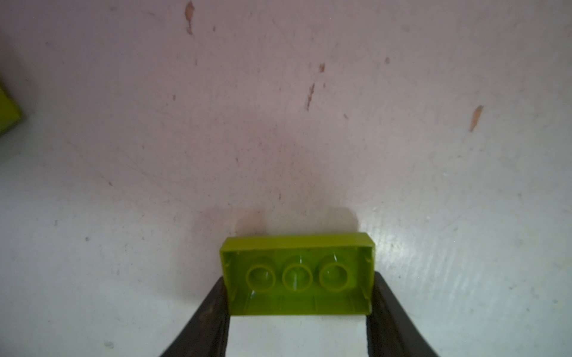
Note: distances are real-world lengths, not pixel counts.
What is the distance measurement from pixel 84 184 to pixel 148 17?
77 millimetres

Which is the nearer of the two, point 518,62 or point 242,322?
point 518,62

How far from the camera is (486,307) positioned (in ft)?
0.322

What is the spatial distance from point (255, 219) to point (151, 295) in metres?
0.071

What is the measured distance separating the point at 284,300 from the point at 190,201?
0.200 feet

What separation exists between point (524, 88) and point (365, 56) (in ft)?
0.207

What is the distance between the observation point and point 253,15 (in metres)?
0.078

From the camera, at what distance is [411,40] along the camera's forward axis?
7.7 centimetres

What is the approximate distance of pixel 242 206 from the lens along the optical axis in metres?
0.094

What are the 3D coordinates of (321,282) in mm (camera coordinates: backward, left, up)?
(-83, -14, -42)

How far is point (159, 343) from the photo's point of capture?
11.2cm

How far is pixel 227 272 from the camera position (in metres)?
0.086

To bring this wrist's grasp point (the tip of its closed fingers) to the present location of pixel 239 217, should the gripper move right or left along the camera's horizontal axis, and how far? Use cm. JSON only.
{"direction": "left", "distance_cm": 2.2}

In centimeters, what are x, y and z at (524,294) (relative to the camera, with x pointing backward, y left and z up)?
(-9.6, -11.4, -5.4)

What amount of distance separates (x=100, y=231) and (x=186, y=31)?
98 millimetres

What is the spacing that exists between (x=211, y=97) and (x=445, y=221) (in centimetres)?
11.5

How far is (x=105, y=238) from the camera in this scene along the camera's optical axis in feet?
0.330

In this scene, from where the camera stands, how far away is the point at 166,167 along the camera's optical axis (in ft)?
0.302

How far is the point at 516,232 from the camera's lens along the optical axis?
9.0 centimetres

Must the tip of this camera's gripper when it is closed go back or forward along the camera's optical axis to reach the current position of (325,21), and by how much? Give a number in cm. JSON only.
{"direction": "back", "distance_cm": 1.7}

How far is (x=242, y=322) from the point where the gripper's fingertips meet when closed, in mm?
36

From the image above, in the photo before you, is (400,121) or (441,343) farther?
(441,343)

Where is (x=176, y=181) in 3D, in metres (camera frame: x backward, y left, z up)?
(-0.093, 0.052, -0.003)

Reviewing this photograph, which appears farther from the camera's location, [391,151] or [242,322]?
[242,322]

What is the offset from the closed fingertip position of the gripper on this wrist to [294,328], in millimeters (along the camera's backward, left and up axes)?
(-13, -4, -26)
